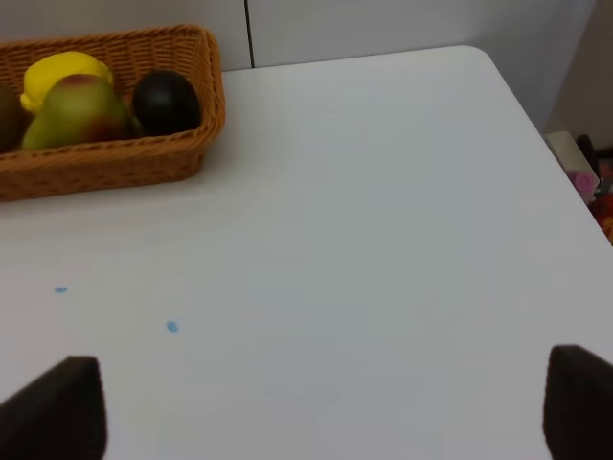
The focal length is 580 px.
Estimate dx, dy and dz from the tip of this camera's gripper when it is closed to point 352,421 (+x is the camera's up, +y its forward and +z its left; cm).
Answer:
(-9.6, 27.4, -2.7)

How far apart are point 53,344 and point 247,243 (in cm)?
17.2

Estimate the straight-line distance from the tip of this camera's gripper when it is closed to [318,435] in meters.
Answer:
0.287

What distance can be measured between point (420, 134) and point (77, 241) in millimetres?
352

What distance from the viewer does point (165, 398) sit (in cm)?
41.0

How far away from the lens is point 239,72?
2.270 ft

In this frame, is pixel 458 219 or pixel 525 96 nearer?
pixel 458 219

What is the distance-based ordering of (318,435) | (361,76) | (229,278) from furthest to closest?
(361,76)
(229,278)
(318,435)

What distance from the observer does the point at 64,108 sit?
1.656 ft

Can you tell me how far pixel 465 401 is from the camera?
0.402m

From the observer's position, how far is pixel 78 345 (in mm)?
441

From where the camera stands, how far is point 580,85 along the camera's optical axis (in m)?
0.788

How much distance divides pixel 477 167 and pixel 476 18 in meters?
0.231

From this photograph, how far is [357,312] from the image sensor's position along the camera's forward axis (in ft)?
1.485

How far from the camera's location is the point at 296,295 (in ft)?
1.528

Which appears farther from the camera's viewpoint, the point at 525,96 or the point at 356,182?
the point at 525,96

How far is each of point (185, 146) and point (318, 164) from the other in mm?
144

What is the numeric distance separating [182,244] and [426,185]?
0.768ft

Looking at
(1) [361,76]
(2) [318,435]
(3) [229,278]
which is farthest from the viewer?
(1) [361,76]

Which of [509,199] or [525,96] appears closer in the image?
[509,199]

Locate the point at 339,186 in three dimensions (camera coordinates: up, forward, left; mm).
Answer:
(46, 553, -33)

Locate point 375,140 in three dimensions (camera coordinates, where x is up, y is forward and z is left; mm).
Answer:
(97, 599, -73)

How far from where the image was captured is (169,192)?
553 mm

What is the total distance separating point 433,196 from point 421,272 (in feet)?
0.306

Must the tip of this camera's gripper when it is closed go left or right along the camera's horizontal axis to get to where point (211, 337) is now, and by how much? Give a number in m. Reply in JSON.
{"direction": "left", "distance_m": 0.077}

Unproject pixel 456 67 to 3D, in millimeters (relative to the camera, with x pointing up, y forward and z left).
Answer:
(197, 686, -178)

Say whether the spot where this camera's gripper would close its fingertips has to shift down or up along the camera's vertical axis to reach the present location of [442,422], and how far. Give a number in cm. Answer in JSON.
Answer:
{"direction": "down", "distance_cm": 9.6}
